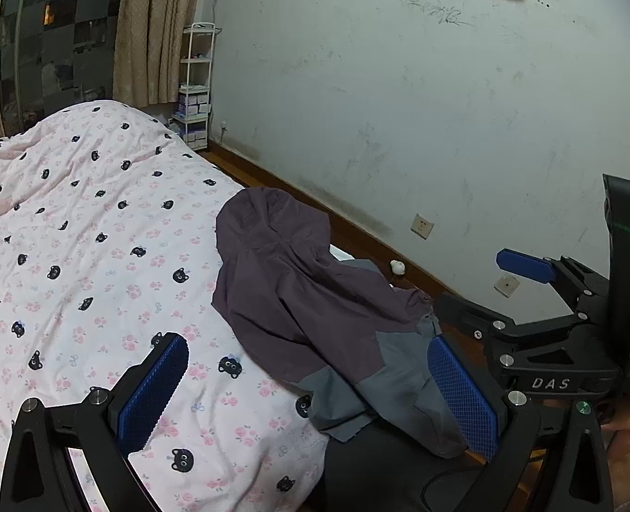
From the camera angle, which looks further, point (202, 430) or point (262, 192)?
point (262, 192)

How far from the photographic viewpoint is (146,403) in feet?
0.224

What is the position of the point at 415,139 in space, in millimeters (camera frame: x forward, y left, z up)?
(1037, -411, 469)

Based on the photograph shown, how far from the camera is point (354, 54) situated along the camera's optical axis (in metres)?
1.004

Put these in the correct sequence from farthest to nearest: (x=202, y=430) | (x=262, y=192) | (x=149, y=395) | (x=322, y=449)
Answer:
1. (x=262, y=192)
2. (x=322, y=449)
3. (x=202, y=430)
4. (x=149, y=395)

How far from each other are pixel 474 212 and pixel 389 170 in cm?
41.0

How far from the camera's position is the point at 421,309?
0.430m

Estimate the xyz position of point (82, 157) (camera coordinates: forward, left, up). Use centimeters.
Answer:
(57.7, 66.3, 28.3)

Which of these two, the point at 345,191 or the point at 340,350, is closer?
the point at 340,350

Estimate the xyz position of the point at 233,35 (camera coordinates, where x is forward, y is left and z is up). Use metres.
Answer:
(1.336, 0.493, 1.383)

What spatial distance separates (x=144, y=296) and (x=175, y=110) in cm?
183.9

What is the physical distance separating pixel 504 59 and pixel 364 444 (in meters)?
1.158

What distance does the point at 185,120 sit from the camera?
5.372ft

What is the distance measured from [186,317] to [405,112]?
3.514ft

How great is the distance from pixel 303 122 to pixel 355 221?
0.575m

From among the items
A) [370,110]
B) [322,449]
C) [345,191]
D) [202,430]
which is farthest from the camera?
[345,191]

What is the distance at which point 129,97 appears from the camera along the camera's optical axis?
134.8 cm

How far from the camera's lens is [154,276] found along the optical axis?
0.424m

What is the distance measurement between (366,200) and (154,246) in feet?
3.433

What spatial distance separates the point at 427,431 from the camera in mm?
262

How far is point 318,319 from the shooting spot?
34.4cm

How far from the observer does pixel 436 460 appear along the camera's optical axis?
0.891ft

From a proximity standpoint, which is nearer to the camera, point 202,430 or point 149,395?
point 149,395
